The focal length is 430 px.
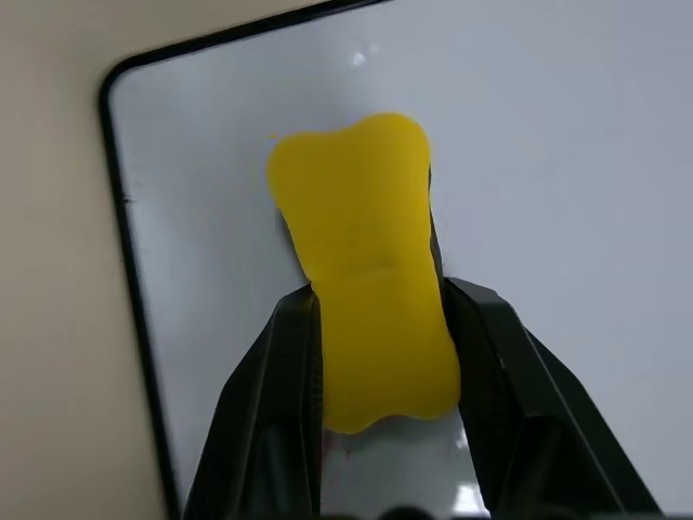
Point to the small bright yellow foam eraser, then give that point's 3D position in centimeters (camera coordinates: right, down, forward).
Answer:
[364, 277], at (0.5, 0.4, 8.8)

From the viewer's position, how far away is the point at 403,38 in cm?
12.1

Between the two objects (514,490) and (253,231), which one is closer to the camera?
(514,490)

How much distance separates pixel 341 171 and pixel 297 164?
0.033 ft

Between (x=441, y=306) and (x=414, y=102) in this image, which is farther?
(x=414, y=102)

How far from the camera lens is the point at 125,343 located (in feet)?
0.372

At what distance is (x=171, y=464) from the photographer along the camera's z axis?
11.0 centimetres

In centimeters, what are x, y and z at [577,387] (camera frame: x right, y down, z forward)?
(3.6, 2.0, 6.5)

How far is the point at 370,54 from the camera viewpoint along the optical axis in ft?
0.396

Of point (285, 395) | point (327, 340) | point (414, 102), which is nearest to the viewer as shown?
point (285, 395)

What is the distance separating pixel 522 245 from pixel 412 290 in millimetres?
45

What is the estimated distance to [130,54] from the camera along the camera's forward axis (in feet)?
0.429

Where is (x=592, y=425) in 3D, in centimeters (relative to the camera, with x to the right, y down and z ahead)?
(3.6, 2.4, 6.1)

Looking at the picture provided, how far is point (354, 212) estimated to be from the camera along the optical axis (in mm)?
90

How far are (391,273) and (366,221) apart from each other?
0.012 m

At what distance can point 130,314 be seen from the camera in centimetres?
11.6

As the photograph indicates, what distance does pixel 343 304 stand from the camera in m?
0.088

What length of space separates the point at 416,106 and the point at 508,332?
0.072m
